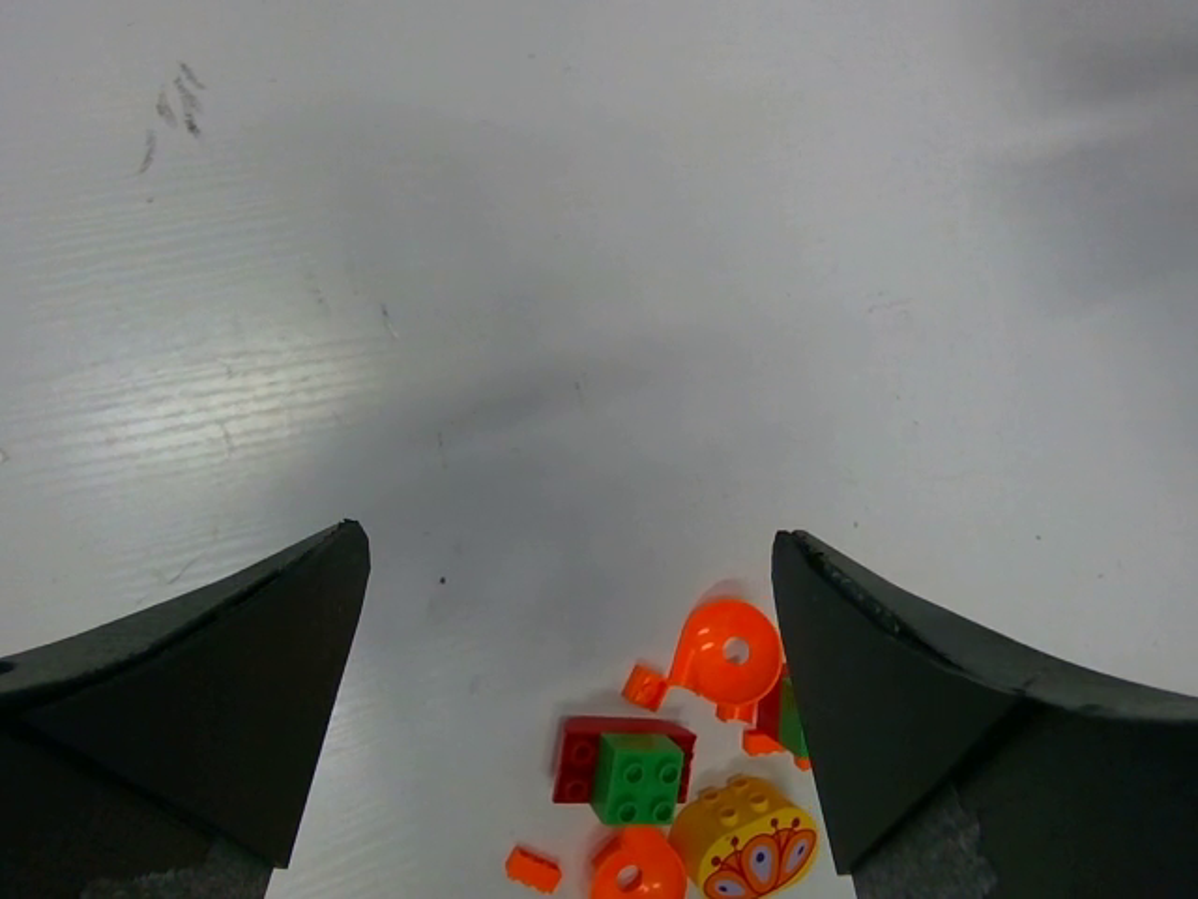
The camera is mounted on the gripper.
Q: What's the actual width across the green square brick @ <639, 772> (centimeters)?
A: 3.5
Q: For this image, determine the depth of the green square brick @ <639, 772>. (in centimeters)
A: 30.0
